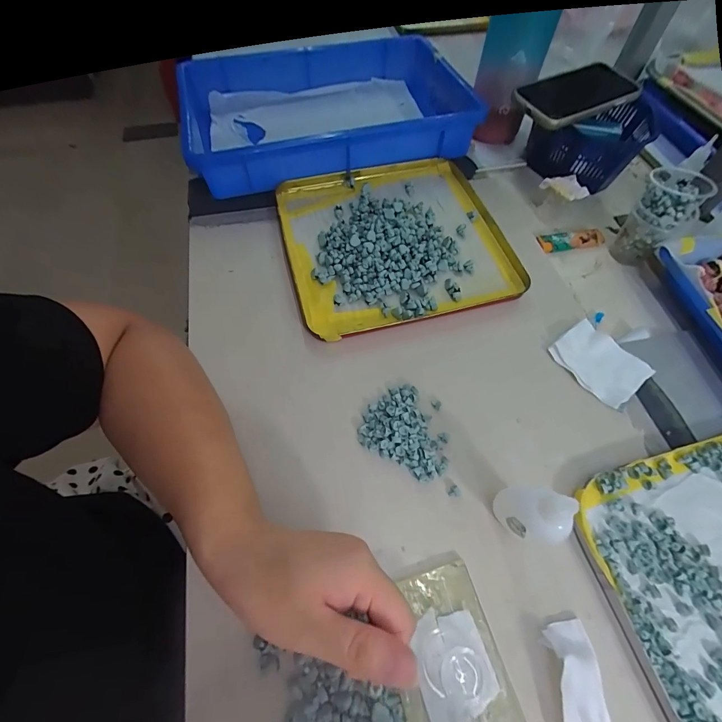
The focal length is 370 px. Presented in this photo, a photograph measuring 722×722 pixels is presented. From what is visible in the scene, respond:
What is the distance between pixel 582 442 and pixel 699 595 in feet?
0.39

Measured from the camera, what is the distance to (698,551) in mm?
268

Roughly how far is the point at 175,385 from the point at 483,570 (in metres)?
0.26

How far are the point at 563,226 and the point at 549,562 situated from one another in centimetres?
38.7

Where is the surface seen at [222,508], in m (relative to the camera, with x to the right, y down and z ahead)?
(-0.083, 0.089, 0.220)

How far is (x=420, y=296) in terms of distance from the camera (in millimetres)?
380

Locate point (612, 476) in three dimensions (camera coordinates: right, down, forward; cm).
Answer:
(20.1, 9.2, 29.2)

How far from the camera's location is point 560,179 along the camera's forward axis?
44.2 centimetres

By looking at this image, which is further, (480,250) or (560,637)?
(480,250)

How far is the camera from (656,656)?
23.5cm

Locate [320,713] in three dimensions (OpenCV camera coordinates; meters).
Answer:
(-0.025, 0.216, 0.224)

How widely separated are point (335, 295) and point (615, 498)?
0.30m

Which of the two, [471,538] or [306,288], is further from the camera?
[306,288]

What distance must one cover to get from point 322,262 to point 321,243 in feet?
0.11

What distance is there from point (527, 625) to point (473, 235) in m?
0.37

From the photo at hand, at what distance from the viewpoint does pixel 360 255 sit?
0.39 meters

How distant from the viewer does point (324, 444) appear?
30.8 centimetres

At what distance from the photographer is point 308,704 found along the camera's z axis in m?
0.22

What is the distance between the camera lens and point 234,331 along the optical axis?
37.1 cm

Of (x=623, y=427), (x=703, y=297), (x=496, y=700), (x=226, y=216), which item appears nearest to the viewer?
(x=496, y=700)

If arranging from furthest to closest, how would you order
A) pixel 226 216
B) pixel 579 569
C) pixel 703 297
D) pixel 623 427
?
pixel 226 216 → pixel 703 297 → pixel 623 427 → pixel 579 569

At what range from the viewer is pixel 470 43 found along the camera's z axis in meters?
0.75

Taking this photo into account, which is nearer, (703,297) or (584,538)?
(584,538)
